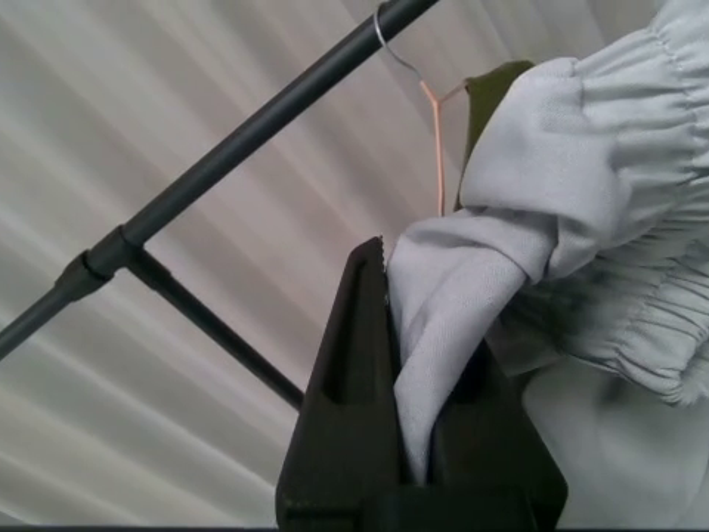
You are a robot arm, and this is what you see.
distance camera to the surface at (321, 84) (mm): 375
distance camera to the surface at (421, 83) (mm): 1049
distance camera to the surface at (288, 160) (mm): 1081
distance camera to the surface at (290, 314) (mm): 1274
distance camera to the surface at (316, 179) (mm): 1113
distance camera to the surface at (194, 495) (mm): 1472
